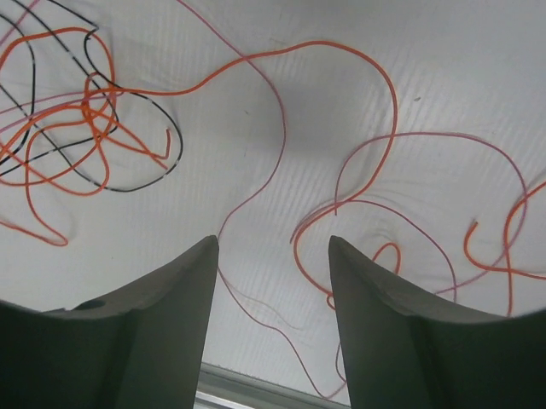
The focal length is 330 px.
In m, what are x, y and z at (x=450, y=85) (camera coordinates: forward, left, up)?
(0.181, -0.097, 0.068)

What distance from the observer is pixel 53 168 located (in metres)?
0.24

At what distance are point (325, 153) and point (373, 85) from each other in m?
0.05

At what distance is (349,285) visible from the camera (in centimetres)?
11.0

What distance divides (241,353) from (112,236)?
0.14m

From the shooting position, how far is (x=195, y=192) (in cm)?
22.9

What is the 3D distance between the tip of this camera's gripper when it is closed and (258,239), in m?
0.09

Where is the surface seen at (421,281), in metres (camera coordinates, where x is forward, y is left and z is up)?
(0.233, -0.104, -0.051)

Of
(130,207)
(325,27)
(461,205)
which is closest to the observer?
(325,27)

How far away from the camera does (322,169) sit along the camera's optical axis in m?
0.21

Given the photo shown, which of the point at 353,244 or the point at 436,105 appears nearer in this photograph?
the point at 436,105

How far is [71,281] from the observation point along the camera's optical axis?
280 millimetres

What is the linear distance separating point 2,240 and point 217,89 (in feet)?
0.74

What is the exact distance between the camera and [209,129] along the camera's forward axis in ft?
0.69

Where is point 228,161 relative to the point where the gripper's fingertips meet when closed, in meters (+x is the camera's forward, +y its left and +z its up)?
(0.067, 0.028, 0.049)

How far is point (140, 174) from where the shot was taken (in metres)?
0.23

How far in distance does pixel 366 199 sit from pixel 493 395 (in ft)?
0.58

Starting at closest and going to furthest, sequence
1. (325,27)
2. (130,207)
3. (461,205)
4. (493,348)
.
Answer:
(493,348) → (325,27) → (461,205) → (130,207)

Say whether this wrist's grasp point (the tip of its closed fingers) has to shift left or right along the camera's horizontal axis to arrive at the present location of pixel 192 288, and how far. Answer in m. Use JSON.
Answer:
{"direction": "left", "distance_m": 0.025}

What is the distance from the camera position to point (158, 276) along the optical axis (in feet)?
0.32

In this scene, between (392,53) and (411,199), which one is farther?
(411,199)

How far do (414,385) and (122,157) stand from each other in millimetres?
219

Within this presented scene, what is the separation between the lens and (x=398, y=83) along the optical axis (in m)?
0.18

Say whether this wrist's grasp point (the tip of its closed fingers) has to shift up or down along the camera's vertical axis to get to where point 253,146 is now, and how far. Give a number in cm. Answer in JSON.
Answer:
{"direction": "up", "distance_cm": 5.7}

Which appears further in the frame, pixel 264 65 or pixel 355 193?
pixel 355 193

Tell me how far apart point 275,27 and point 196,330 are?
6.27 inches

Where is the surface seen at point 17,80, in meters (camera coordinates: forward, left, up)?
(0.214, 0.167, 0.084)
